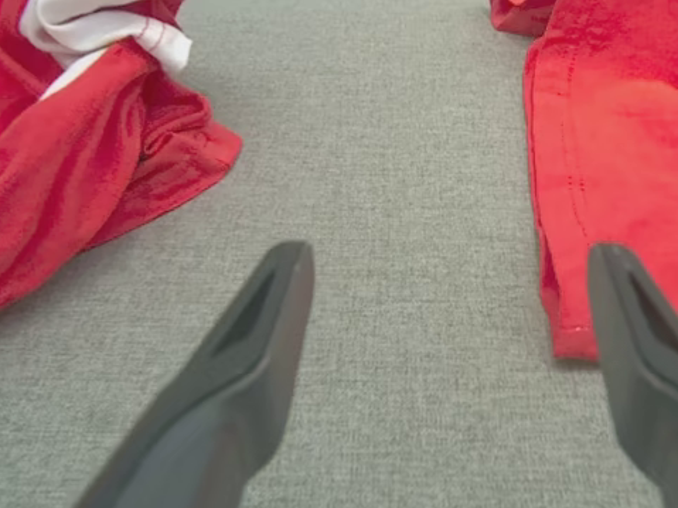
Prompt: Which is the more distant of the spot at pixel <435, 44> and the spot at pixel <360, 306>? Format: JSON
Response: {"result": "spot at pixel <435, 44>"}

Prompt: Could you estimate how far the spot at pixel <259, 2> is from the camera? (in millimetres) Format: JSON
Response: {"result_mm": 400}

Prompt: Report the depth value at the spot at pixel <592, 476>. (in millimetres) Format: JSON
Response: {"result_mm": 170}

